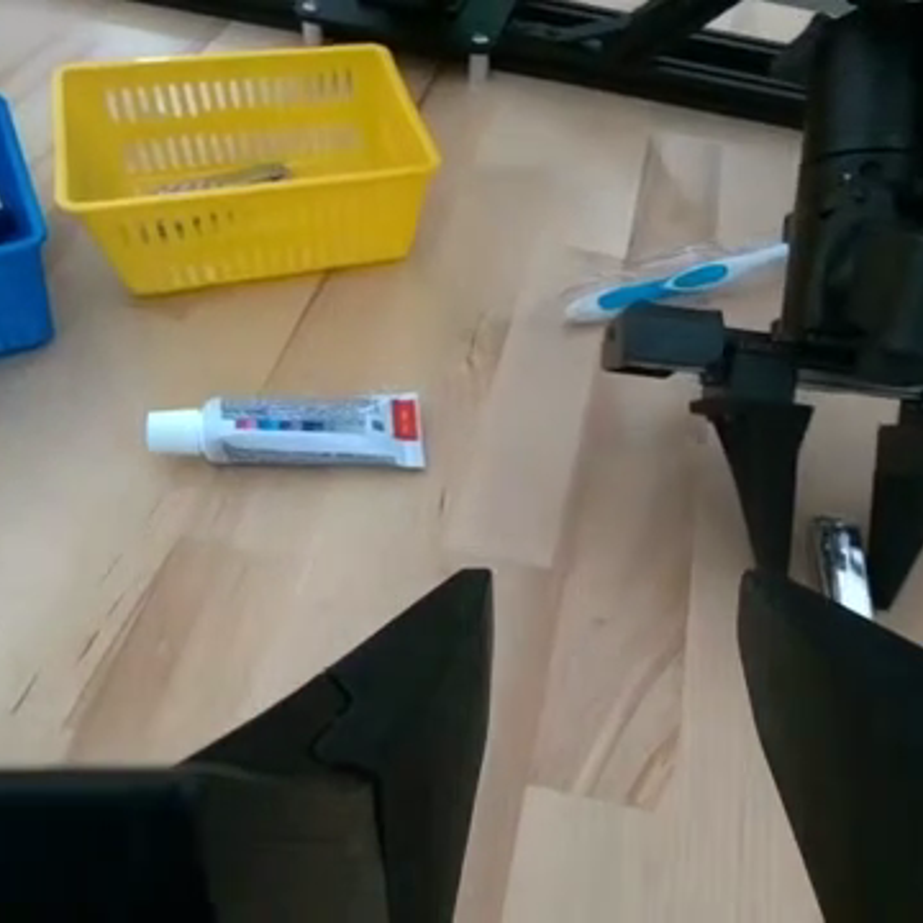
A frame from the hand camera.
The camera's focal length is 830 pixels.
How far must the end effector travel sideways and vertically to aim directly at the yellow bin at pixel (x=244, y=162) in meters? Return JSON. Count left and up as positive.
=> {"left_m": 0.167, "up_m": 0.059}
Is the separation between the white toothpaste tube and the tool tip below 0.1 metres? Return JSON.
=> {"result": false}
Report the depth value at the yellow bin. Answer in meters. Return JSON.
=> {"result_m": 0.428}
